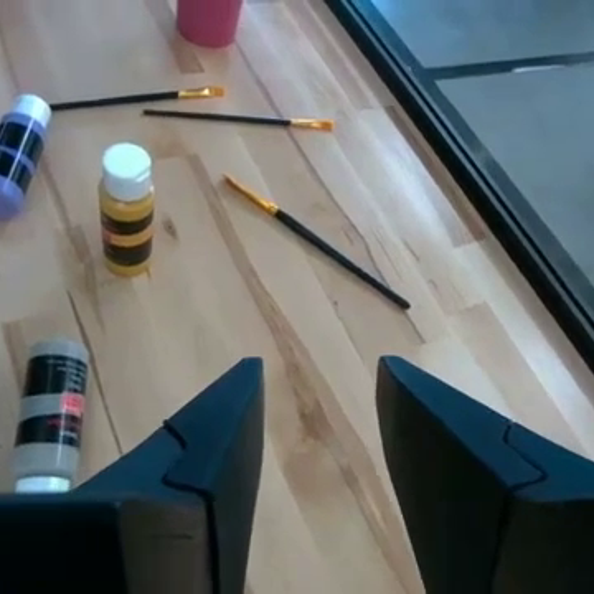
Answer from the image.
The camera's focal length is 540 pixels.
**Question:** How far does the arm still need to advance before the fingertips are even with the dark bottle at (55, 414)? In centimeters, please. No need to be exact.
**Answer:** approximately 15 cm

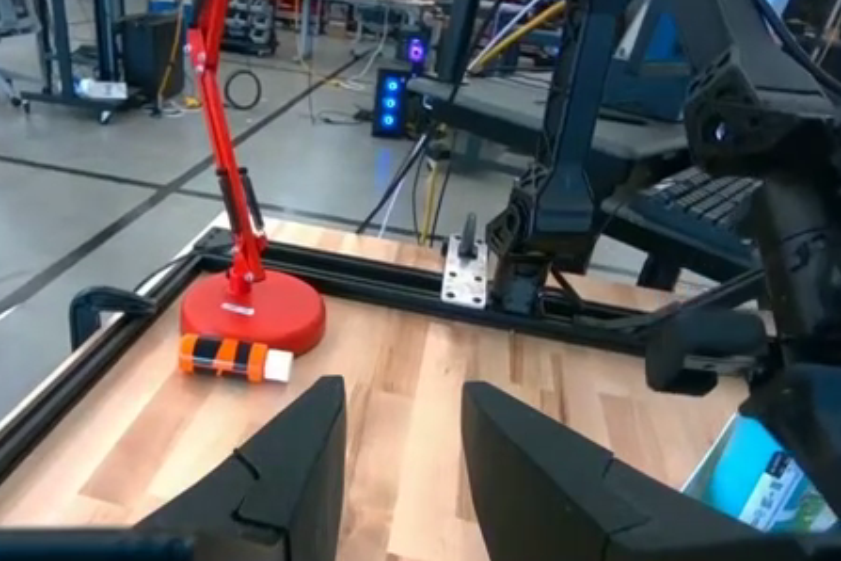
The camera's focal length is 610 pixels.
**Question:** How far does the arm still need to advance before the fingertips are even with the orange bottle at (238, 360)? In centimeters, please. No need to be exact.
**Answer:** approximately 39 cm

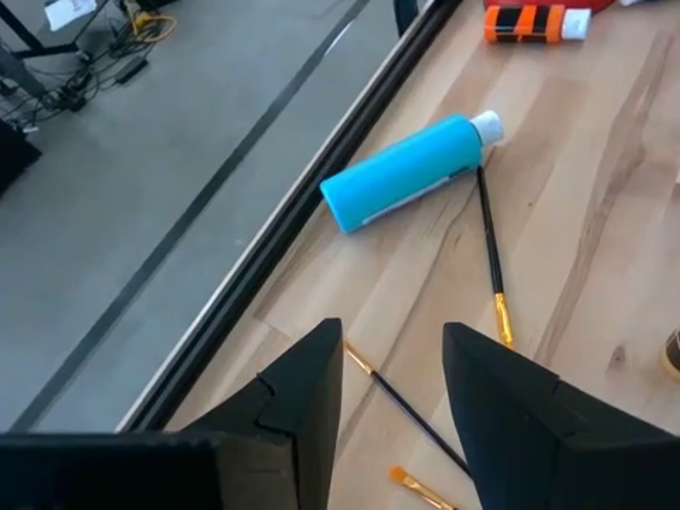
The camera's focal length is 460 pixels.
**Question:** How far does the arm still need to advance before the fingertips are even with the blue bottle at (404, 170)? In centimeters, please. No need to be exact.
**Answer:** approximately 29 cm

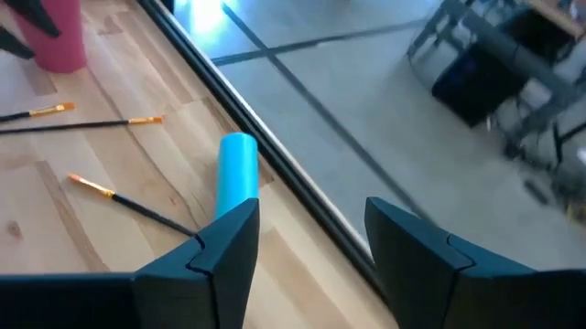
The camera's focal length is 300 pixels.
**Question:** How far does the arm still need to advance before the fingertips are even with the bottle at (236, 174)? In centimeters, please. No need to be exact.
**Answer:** approximately 22 cm

